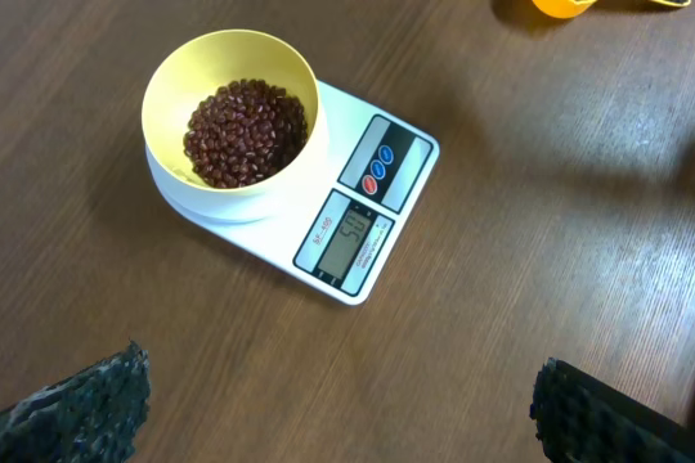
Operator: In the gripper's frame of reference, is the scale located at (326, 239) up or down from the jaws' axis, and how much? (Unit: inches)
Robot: 2.9 inches down
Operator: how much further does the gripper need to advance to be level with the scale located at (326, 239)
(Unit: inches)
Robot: 8.5 inches
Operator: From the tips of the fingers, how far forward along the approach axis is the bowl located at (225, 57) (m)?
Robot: 0.262 metres
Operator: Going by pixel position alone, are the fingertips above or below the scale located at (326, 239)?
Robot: Below
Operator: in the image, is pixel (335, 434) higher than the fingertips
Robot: No
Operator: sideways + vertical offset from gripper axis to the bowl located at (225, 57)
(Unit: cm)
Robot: 9.0 centimetres left, 5.3 centimetres up
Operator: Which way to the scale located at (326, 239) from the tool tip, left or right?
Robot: Left
